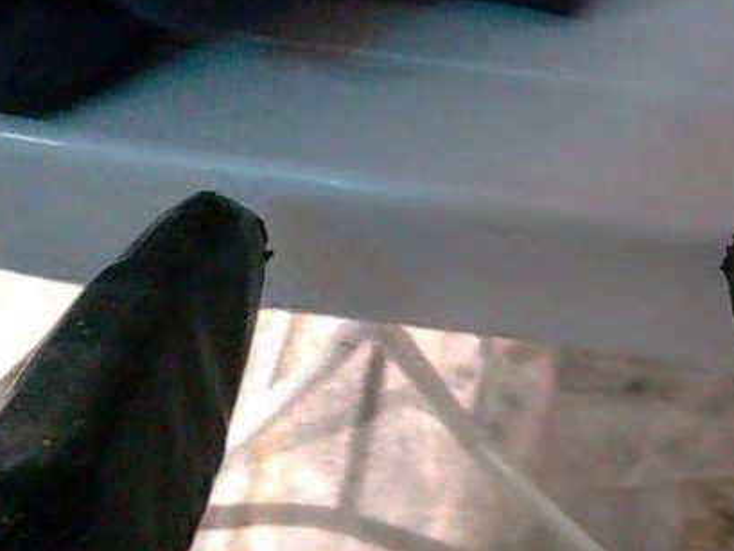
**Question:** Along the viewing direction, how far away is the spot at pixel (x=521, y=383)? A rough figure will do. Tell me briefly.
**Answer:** 910 millimetres from the camera.

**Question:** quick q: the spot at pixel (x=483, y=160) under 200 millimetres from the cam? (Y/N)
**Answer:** Y

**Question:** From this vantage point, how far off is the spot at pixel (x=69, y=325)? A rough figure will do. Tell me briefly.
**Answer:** Roughly 69 millimetres from the viewpoint.

